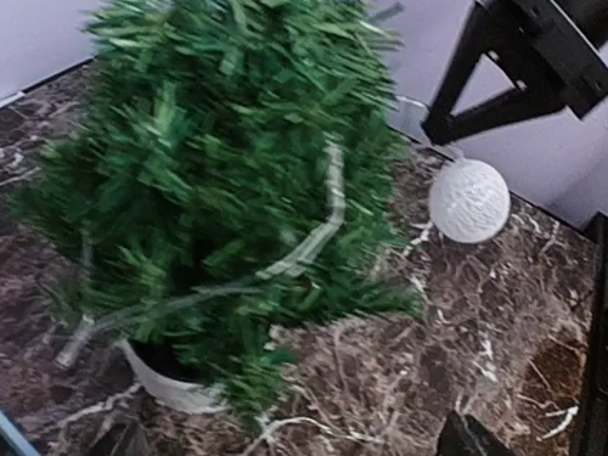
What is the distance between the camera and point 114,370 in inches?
13.19

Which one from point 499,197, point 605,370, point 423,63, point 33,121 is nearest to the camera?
point 499,197

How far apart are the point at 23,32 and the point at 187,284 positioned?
53.0cm

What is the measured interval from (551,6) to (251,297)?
170 millimetres

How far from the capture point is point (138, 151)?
152 millimetres

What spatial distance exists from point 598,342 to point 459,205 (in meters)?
0.30

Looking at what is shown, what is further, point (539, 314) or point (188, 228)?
point (539, 314)

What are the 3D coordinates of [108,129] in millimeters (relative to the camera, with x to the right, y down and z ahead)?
(-67, -33, 157)

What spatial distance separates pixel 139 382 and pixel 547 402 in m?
0.35

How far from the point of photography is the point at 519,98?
9.28 inches

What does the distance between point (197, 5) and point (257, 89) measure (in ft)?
0.12

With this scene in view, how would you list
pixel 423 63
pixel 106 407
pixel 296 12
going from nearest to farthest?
1. pixel 296 12
2. pixel 106 407
3. pixel 423 63

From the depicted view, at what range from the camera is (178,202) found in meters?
0.16

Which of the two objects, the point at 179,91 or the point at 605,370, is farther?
the point at 605,370

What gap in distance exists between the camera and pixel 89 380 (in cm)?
32.3

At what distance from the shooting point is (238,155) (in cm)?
15.1

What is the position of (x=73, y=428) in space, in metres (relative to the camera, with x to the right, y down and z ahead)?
(-0.156, 0.141, 0.296)

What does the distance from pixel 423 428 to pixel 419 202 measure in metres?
0.27

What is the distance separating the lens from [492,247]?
52.2cm

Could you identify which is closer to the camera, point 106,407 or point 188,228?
point 188,228

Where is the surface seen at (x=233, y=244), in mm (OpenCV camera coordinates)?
(-23, 5, 160)

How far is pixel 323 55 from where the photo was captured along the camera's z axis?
6.11 inches

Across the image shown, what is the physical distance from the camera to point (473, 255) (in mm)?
507
